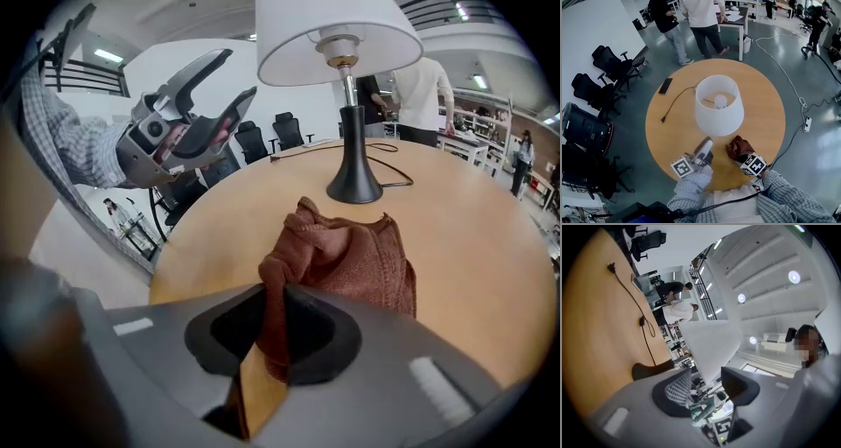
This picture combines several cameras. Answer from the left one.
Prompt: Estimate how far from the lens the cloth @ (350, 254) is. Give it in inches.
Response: Its depth is about 4.2 in.

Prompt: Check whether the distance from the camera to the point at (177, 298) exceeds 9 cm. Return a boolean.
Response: true

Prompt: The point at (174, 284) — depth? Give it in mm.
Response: Looks like 144 mm.

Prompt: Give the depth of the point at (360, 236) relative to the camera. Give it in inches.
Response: About 4.4 in from the camera.

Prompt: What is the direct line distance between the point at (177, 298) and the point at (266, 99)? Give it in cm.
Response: Around 282.8 cm, point to point.

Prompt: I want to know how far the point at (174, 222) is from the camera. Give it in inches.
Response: Somewhere near 45.0 in.

